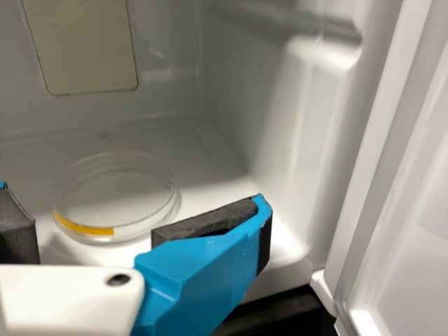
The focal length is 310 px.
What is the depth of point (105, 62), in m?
0.338
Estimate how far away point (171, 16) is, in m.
0.336
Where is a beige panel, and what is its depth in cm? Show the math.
Location: (85, 45)
Edge pixels: (35, 48), (132, 41)
Size in the image = √((132 - 35)² + (48 - 41)²) = 97 px
Physical size ≈ 9.4 cm
Distance = focal length × physical size / size in the image = 310 × 9.4 / 97 = 30.0 cm
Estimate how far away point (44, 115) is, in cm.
34.6
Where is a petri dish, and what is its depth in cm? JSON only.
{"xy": [115, 199], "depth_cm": 26.7}
